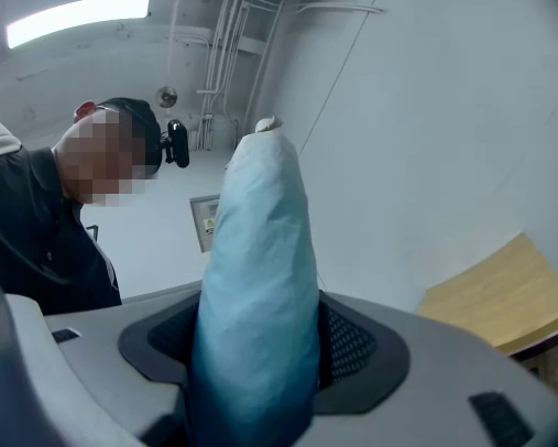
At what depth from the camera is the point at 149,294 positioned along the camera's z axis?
0.862 m

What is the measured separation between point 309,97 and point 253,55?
3.035ft

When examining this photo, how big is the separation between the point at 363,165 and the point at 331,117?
451 mm

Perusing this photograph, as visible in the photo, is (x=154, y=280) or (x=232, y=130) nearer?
(x=154, y=280)

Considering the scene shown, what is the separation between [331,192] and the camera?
1.285 metres

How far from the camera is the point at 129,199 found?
3.767ft

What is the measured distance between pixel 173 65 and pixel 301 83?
1242 millimetres

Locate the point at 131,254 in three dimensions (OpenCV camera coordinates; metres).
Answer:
(-1.061, 0.251, 0.943)

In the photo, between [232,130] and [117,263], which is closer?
[117,263]

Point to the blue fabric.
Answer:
(254, 284)

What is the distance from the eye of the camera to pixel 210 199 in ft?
5.020

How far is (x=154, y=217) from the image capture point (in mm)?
1171

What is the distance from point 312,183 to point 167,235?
1.288 meters

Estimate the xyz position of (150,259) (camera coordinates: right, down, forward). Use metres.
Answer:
(-0.915, 0.275, 0.989)

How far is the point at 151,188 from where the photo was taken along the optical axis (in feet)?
4.257

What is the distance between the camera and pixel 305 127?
52.49 inches

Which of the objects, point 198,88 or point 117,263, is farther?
point 198,88

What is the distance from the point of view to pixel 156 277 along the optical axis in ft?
3.098
